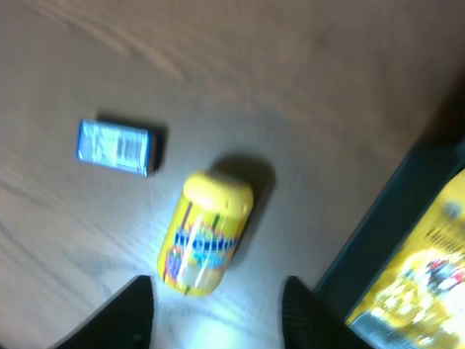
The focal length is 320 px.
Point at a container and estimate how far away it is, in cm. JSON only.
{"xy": [215, 203], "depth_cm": 23.2}
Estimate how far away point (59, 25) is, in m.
0.317
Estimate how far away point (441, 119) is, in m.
0.234
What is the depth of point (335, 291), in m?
0.233
